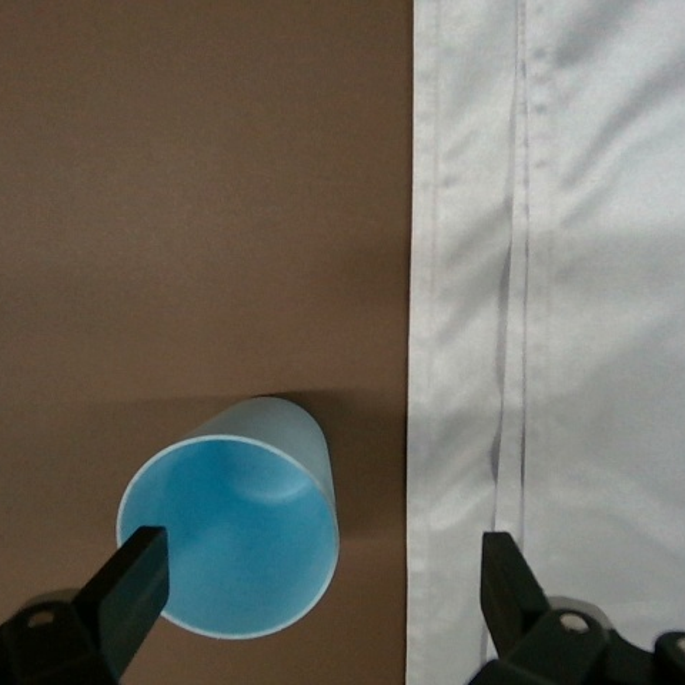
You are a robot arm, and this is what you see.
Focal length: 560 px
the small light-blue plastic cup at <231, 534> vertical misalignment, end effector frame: down: 2.9 centimeters
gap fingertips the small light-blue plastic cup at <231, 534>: 10.0 centimeters
